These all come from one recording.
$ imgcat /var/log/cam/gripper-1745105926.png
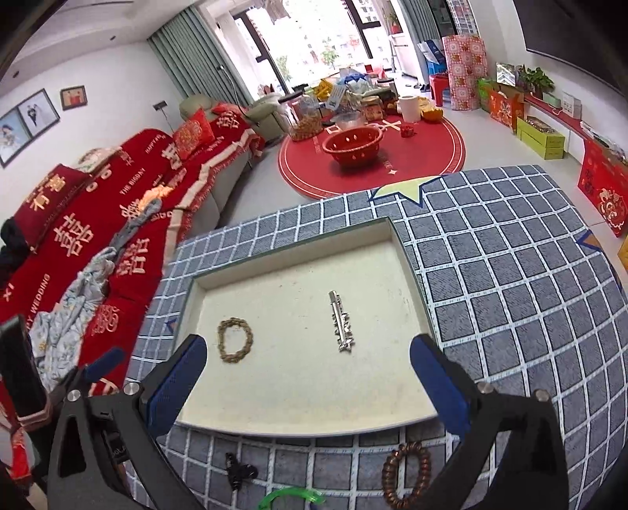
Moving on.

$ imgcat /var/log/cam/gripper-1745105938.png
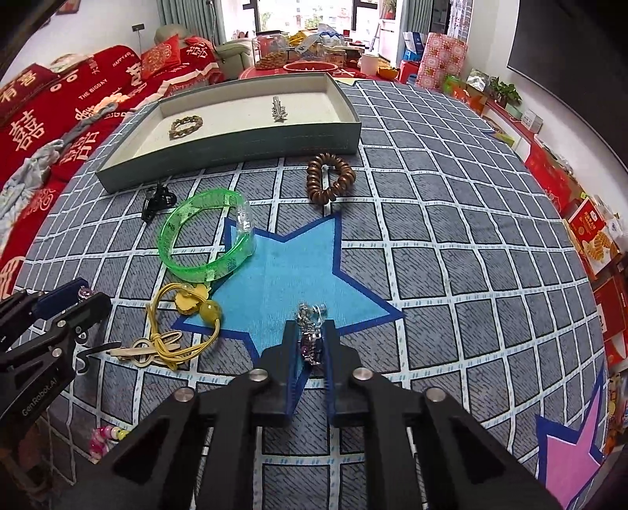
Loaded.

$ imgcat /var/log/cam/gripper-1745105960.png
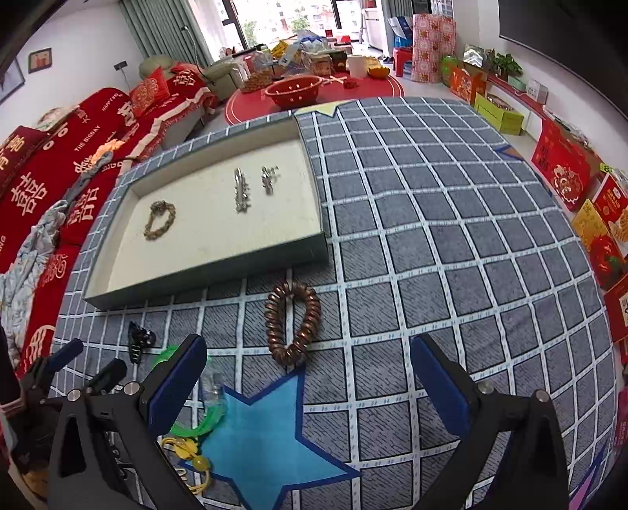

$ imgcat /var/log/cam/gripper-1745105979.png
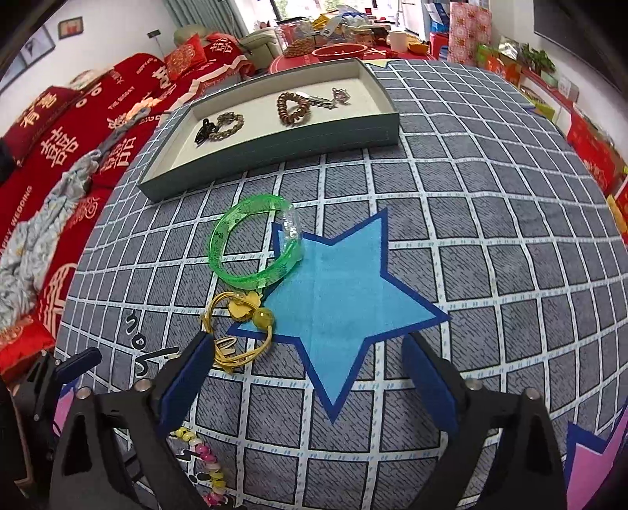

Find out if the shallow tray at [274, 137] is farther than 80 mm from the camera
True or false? True
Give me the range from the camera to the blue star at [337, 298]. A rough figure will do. Looking through the camera, the blue star at [337, 298] is about 147 mm away.
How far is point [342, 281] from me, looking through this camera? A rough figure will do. Along the camera's viewing axis, point [342, 281] is 151 mm out.
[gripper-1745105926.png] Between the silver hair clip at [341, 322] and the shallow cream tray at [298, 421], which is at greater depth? For the silver hair clip at [341, 322] versus the shallow cream tray at [298, 421], the deeper object is the silver hair clip.
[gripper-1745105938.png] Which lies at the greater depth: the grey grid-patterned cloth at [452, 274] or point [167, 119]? Of the grey grid-patterned cloth at [452, 274] and point [167, 119], the more remote from the camera is point [167, 119].
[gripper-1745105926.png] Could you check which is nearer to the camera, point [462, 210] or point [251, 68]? Between point [462, 210] and point [251, 68], the lens is nearest to point [462, 210].
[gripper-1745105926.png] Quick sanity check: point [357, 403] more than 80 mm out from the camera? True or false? True
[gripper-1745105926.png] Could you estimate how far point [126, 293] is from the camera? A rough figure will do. Seen from the camera, point [126, 293] lies at a depth of 772 mm.
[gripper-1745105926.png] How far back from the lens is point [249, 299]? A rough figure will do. The image puts point [249, 299] at a depth of 310 mm.
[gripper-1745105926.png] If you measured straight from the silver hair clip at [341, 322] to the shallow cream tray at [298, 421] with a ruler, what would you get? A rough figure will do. The silver hair clip at [341, 322] and the shallow cream tray at [298, 421] sit about 109 mm from each other.
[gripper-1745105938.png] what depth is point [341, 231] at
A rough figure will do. As far as I can tell, point [341, 231] is 166 mm from the camera.
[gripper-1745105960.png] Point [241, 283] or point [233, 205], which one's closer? Looking at point [233, 205] and point [241, 283], what sits nearer the lens is point [241, 283].
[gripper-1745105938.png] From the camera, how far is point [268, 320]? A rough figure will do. Point [268, 320] appears at a camera distance of 135 mm.
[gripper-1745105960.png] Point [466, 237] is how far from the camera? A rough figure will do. The distance from the camera to point [466, 237] is 176 mm.
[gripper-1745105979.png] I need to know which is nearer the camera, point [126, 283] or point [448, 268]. Looking at point [126, 283] and point [448, 268], the camera sits closer to point [448, 268].
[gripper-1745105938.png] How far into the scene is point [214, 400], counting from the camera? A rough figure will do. From where the picture was taken, point [214, 400] is about 68 mm away.
